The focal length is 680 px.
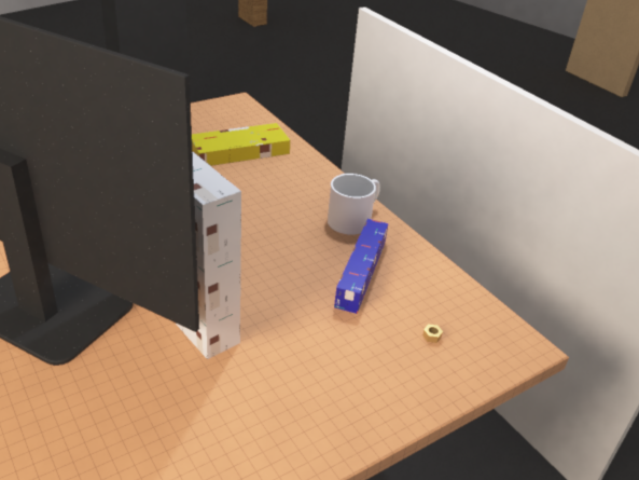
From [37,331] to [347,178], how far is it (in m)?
0.610

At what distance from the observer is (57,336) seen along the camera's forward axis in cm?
99.4

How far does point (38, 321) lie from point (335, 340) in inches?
17.73

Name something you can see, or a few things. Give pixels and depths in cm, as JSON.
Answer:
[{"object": "monitor", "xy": [78, 187], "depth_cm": 85.2}, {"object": "box", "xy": [240, 144], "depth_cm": 144.3}, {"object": "mug", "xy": [351, 208], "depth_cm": 123.6}]

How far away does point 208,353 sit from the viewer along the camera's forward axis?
986mm

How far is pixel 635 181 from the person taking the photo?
126.3cm

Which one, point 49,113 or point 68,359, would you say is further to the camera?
point 68,359

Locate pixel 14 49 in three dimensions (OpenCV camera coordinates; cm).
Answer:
(-35.3, -22.0, 77.7)

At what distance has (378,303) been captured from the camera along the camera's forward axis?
1.121 m

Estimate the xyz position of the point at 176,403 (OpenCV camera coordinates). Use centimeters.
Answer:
(-19.6, 22.4, 92.4)

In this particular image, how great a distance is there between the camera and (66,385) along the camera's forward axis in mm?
934

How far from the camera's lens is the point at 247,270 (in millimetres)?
1164

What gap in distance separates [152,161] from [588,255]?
38.92 inches

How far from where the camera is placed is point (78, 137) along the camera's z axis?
803 mm

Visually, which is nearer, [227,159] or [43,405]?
[43,405]

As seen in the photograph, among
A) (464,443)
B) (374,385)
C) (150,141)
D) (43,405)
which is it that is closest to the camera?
(150,141)

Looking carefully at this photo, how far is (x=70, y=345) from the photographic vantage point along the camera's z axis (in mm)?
980

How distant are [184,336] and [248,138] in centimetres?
57.3
